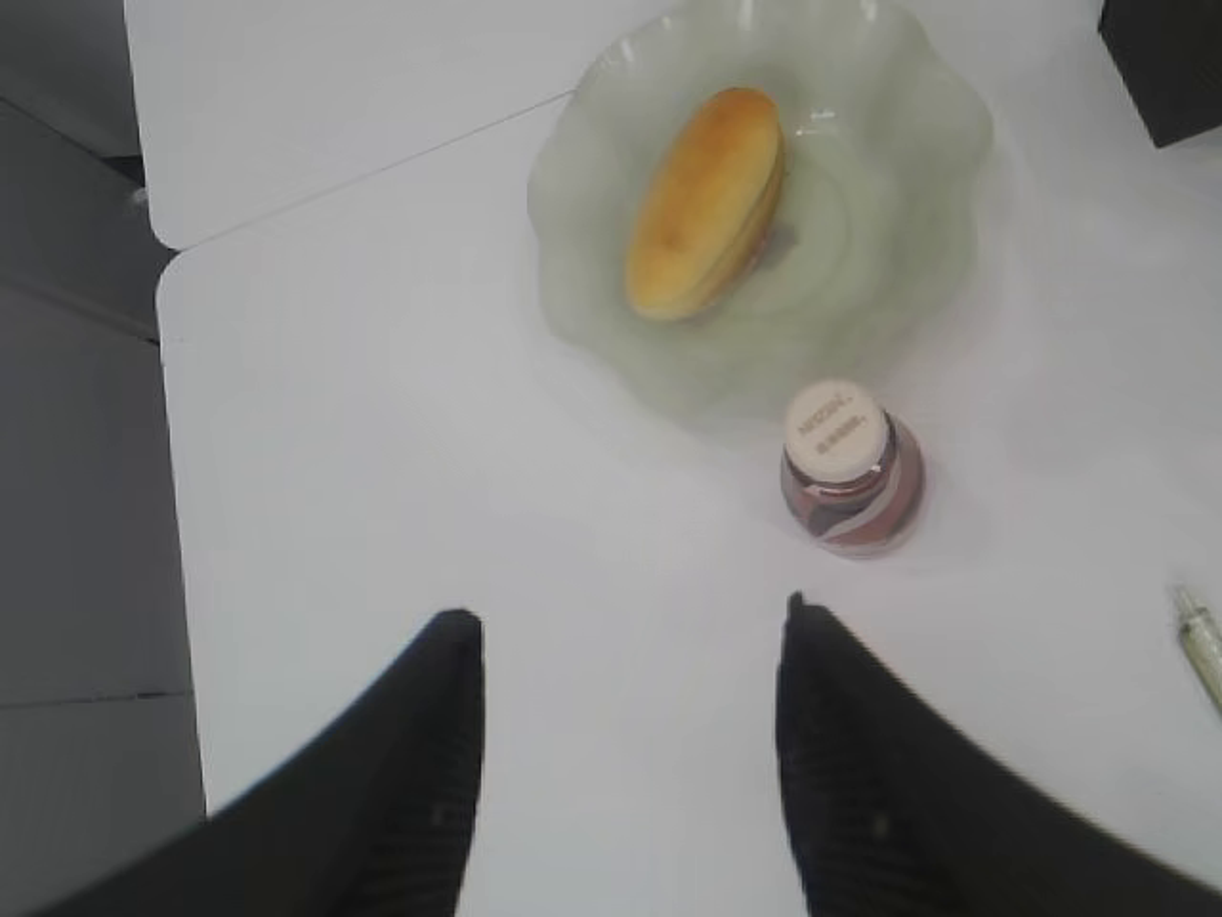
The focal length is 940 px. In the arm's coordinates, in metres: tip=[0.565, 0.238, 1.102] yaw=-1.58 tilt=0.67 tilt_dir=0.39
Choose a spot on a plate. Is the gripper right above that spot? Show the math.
Plate: pixel (575, 213)
Going straight down, the gripper lands at: (837, 666)
Gap right in the picture ≈ -0.116 m
Gap up in the picture ≈ 0.225 m
Picture right, in the arm's axes = (cos(yaw), sin(yaw)) = (cos(-1.58), sin(-1.58)) = (-0.009, -1.000)
Picture up, in the arm's axes = (-sin(yaw), cos(yaw)) = (1.000, -0.009)
Move = gap right * picture right + gap up * picture up = -0.116 * (-0.009, -1.000) + 0.225 * (1.000, -0.009) = (0.226, 0.114) m
Target = tip + move = (0.565, 0.238) + (0.226, 0.114) = (0.791, 0.352) m
Length of the move = sqrt(0.226^2 + 0.114^2) = 0.253 m
Lined up (within 0.02 m)? 0.253 >= 0.02, so no
